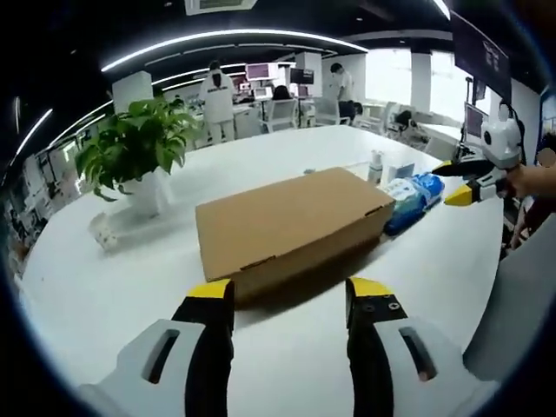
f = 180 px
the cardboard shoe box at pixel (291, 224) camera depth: 24.0 cm.
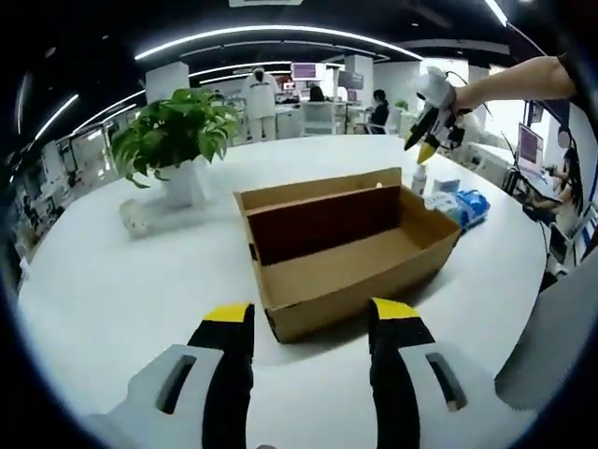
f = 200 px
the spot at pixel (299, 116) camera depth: 285.7 cm.
